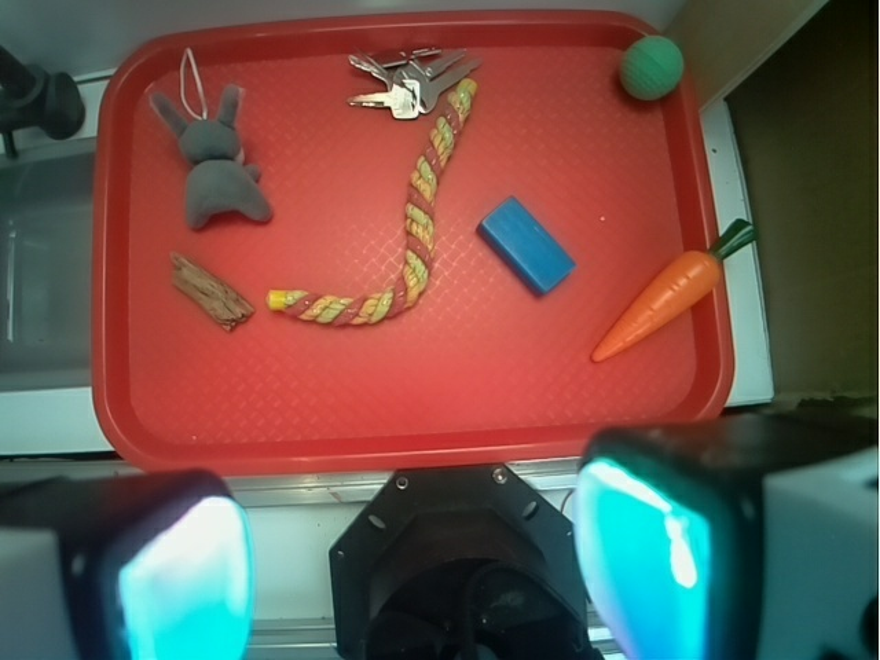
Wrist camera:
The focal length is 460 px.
Laying a cloth over one half of the frame, left or right, which half leaves the green ball uncovered?
(A) left (B) right
=> A
After a 90-degree counterclockwise rotation of the image, is the grey plush rabbit positioned below or above the blue block seen at <525, 245>?
(A) above (B) below
=> B
If y coordinates were measured upward from the bottom edge of the photo, which of the grey plush rabbit or the green ball would have the smaller y?
(A) the grey plush rabbit (B) the green ball
=> A
If you covered the left half of this photo with your hand, would most of the carrot still be visible?
(A) no (B) yes
=> B
If a vertical crop line were drawn between the grey plush rabbit and the green ball, which side, right or left, should you keep to retain the green ball?
(A) left (B) right
=> B
Treated as a south-up map, would the grey plush rabbit lie to the north of the green ball?
(A) yes (B) no
=> A
